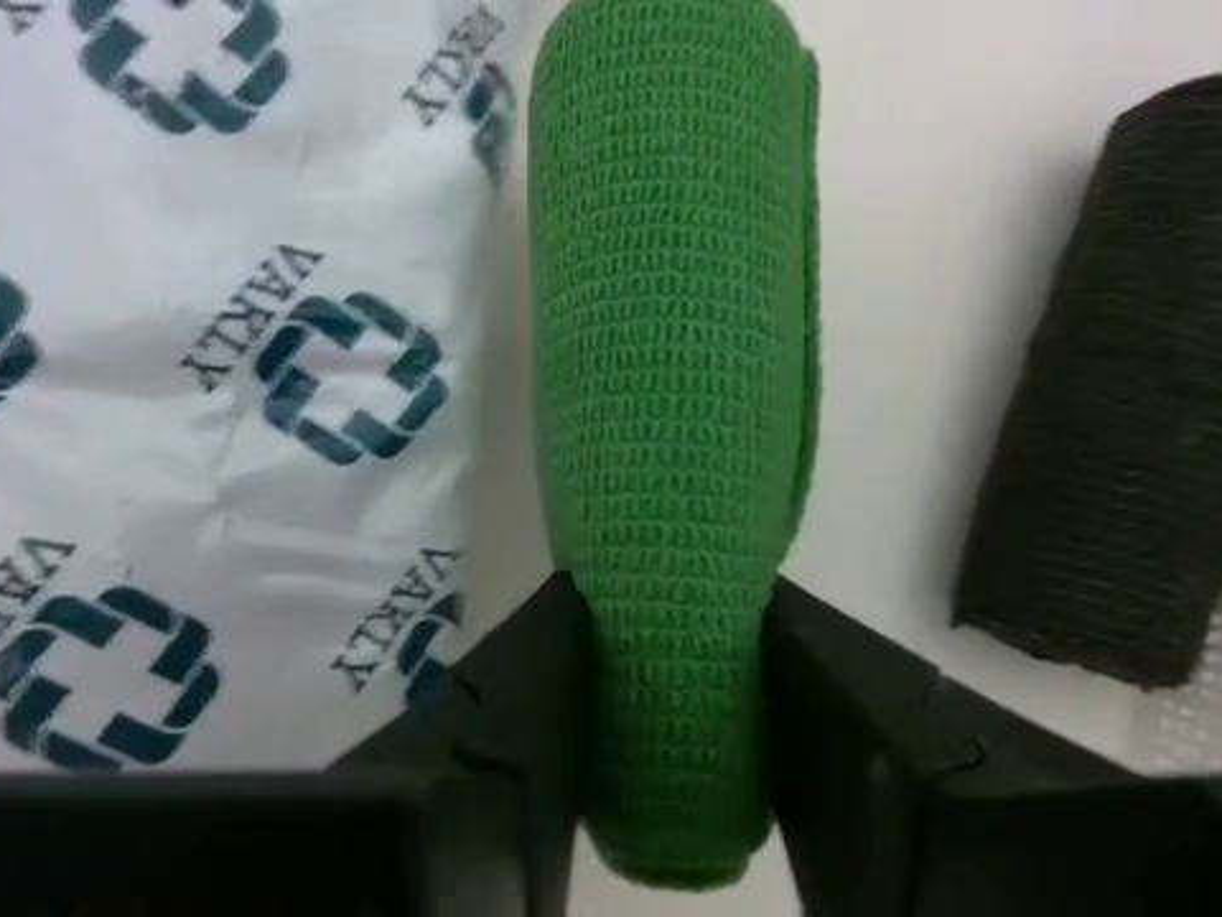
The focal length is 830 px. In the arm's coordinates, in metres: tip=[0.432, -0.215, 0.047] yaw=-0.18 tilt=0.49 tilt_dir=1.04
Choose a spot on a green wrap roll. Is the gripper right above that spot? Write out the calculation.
Green wrap roll: at (675, 383)
Spot straight below the gripper: (660, 604)
Offset right in the picture ≈ -0.005 m
Offset up in the picture ≈ 0.026 m
Picture right, in the arm's axes = (cos(yaw), sin(yaw)) = (cos(-0.18), sin(-0.18)) = (0.984, -0.179)
Picture up, in the arm's axes = (-sin(yaw), cos(yaw)) = (0.179, 0.984)
Move = offset right * picture right + offset up * picture up = -0.005 * (0.984, -0.179) + 0.026 * (0.179, 0.984) = (0.000, 0.026) m
Target = tip + move = (0.432, -0.215) + (0.000, 0.026) = (0.432, -0.189) m
Length of the move = sqrt(0.000^2 + 0.026^2) = 0.026 m
Lined up (within 0.02 m)? 0.026 >= 0.02, so no
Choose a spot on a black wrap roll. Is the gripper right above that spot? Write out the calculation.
Black wrap roll: at (1149, 383)
Spot straight below the gripper: (660, 604)
Offset right in the picture ≈ 0.089 m
Offset up in the picture ≈ 0.036 m
Picture right, in the arm's axes = (cos(yaw), sin(yaw)) = (cos(-0.18), sin(-0.18)) = (0.984, -0.179)
Picture up, in the arm's axes = (-sin(yaw), cos(yaw)) = (0.179, 0.984)
Move = offset right * picture right + offset up * picture up = 0.089 * (0.984, -0.179) + 0.036 * (0.179, 0.984) = (0.094, 0.019) m
Target = tip + move = (0.432, -0.215) + (0.094, 0.019) = (0.526, -0.196) m
Length of the move = sqrt(0.094^2 + 0.019^2) = 0.096 m
Lined up (within 0.02 m)? 0.096 >= 0.02, so no
